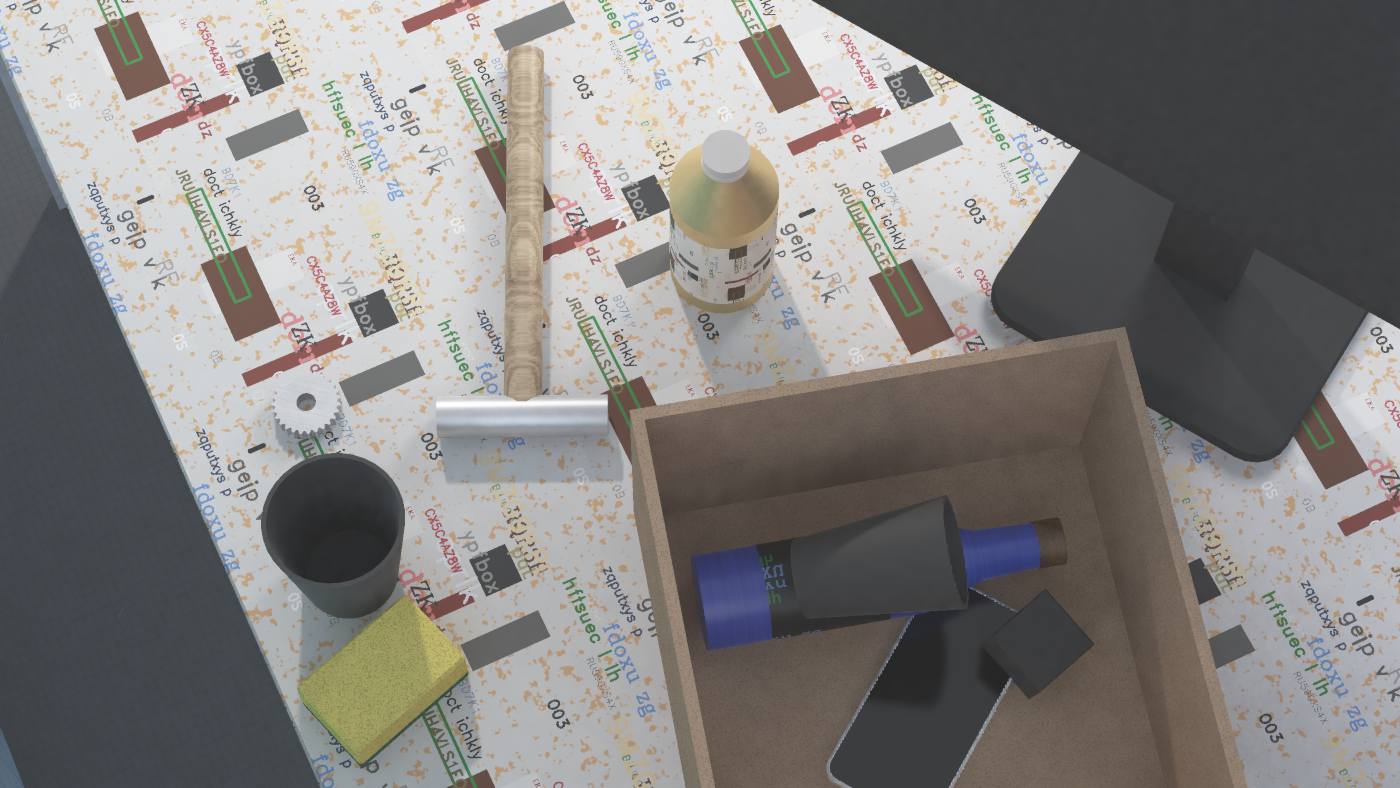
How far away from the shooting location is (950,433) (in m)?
1.782

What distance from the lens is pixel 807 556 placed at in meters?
1.693

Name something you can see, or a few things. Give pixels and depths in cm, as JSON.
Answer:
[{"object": "cup", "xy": [337, 532], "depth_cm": 181.5}, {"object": "monitor", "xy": [1235, 166], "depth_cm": 170.9}]

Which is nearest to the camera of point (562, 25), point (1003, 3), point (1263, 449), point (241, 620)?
point (1003, 3)

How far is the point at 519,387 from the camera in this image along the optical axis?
72.11 inches

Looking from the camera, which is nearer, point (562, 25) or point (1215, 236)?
point (1215, 236)

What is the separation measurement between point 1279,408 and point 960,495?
217 mm

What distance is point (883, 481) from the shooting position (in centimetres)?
183.2

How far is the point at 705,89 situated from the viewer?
194.6cm

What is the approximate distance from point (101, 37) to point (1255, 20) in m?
0.819

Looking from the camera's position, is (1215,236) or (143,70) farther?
(143,70)

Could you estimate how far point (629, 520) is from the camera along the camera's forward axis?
182.4 cm

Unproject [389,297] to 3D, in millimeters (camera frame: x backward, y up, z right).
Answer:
(-1884, 64, -206)

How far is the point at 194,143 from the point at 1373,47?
811 millimetres

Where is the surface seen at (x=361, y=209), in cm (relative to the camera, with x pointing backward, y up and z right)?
(-190.9, 12.4, -22.8)

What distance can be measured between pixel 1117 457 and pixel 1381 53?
12.80 inches

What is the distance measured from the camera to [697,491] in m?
1.793

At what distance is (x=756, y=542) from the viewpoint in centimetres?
181.6
